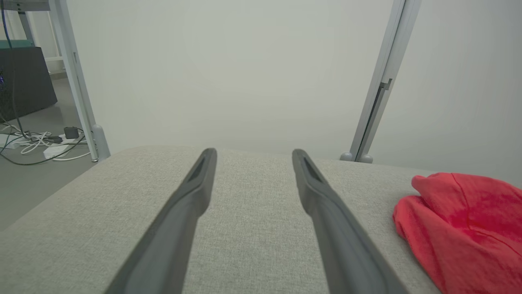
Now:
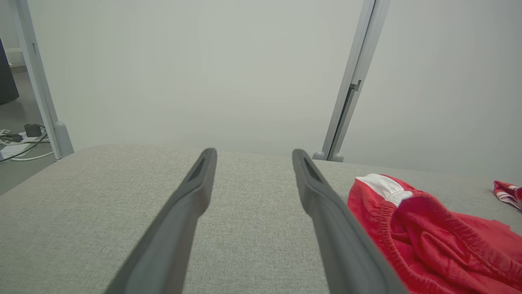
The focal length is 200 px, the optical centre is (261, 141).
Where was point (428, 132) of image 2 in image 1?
[464, 132]
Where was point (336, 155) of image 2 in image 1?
[364, 156]
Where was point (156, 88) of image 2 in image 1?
[186, 92]
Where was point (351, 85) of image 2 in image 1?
[381, 83]
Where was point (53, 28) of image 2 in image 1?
[92, 38]
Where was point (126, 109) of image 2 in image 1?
[158, 112]
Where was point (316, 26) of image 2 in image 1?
[344, 26]
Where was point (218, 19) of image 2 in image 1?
[246, 23]
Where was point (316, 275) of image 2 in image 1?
hidden
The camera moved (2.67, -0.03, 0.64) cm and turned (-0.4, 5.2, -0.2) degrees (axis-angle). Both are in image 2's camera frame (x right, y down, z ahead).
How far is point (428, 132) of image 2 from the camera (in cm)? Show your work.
Match in image 1: (464, 132)
Lens distortion: too large to triangulate
Estimated depth ≈ 67.9 cm
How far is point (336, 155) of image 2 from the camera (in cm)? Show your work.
Match in image 1: (364, 156)
Lens distortion: small
Corrected for the turn = (364, 156) rotated by (0.4, -5.2, 0.2) degrees = (342, 154)
Shift in x = 342 - 336 = 6 px, too small to triangulate
Estimated depth ≈ 73.0 cm
